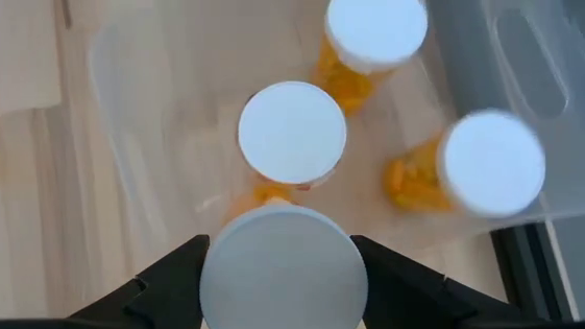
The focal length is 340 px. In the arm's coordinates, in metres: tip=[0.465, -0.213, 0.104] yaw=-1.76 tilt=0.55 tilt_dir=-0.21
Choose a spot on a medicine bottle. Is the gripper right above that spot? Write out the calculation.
Medicine bottle: at (283, 286)
Where the gripper would land: (286, 247)
Error right in the image ≈ -0.003 m
Error up in the image ≈ -0.011 m
Image right, in the arm's axes = (cos(yaw), sin(yaw)) = (cos(-1.76), sin(-1.76)) = (-0.188, -0.982)
Image up, in the arm's axes = (-sin(yaw), cos(yaw)) = (0.982, -0.188)
Move = error right × image right + error up × image up = -0.003 × (-0.188, -0.982) + (-0.011) × (0.982, -0.188) = (-0.010, 0.005) m
Target = tip + move = (0.465, -0.213) + (-0.010, 0.005) = (0.455, -0.208) m
Distance to move = √((-0.010)² + 0.005²) = 0.011 m
Lined up (within 0.02 m)? 0.011 < 0.02, so yes
